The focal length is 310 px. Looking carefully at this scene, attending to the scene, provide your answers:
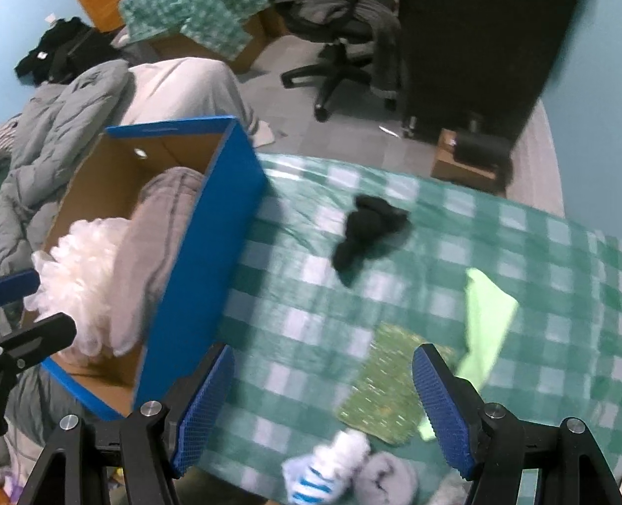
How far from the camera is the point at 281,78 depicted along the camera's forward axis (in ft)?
4.914

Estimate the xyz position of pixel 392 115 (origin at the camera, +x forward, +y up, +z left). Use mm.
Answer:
(1345, 673, -391)

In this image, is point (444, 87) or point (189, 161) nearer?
point (189, 161)

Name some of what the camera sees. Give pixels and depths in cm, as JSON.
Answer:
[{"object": "sponge", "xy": [385, 386], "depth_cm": 27.0}, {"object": "black sock", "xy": [370, 233], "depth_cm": 31.0}, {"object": "desk", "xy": [583, 297], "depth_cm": 26.3}, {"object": "rolled socks", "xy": [336, 466], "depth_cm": 22.3}]

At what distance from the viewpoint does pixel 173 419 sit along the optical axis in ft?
0.226

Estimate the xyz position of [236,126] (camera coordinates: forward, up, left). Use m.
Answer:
(0.292, 0.131, 0.077)

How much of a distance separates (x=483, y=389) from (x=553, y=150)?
32.70 inches

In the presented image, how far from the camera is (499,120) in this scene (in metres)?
0.939

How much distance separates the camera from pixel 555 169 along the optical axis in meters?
0.654

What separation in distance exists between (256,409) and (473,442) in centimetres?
28.2

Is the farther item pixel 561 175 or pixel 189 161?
pixel 561 175

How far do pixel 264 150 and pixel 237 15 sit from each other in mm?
951

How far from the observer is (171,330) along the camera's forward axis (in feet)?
0.813

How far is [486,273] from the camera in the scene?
0.303m

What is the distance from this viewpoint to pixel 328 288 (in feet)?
1.082

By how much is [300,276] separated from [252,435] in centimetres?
18.7

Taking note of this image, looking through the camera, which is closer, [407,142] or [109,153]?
[109,153]

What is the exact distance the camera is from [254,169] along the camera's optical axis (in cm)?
35.3
